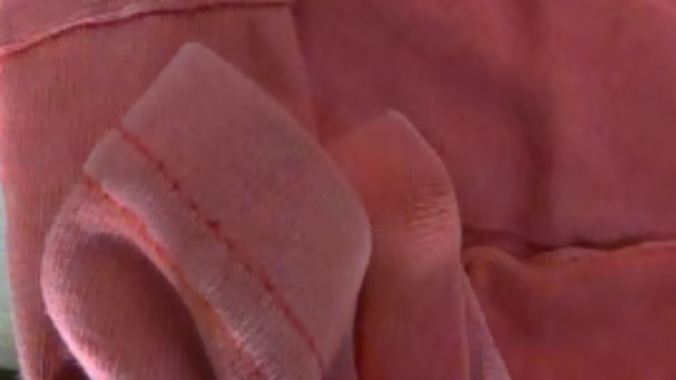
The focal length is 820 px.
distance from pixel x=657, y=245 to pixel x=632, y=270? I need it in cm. 1.0
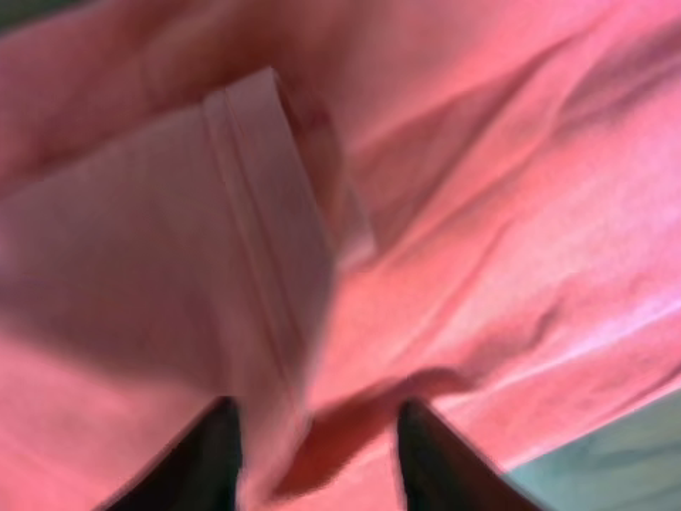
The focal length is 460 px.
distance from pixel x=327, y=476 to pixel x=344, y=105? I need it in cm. 12.0
